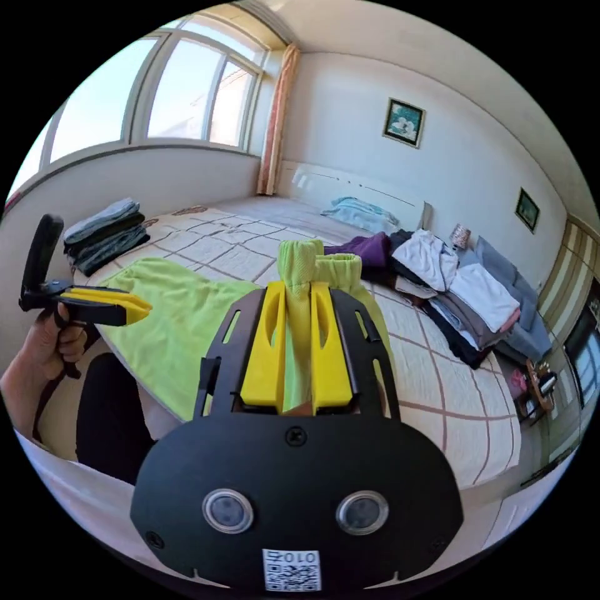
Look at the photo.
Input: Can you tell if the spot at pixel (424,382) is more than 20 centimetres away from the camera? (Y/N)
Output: Y
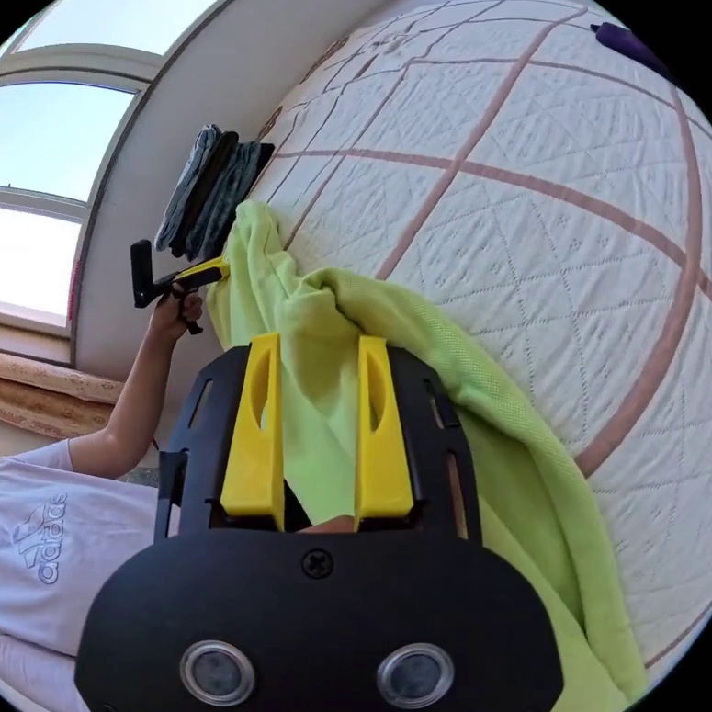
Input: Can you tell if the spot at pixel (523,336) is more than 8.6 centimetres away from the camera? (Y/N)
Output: Y
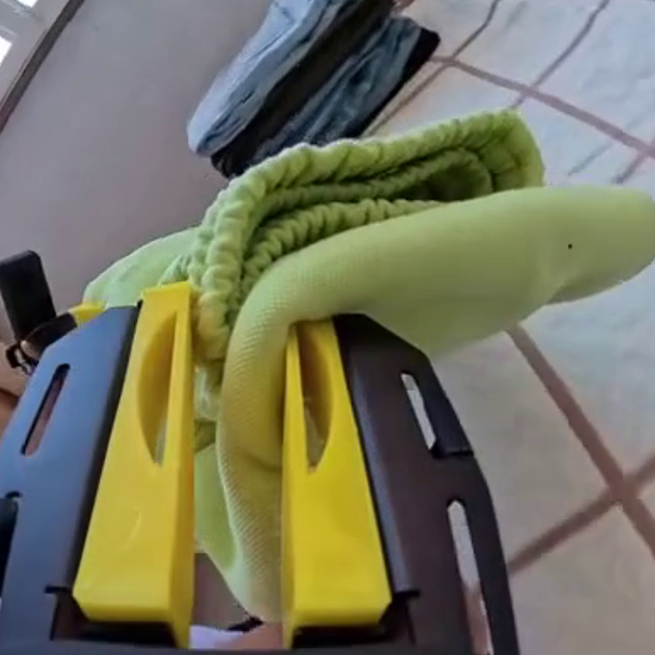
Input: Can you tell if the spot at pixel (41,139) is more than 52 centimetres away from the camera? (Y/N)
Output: Y
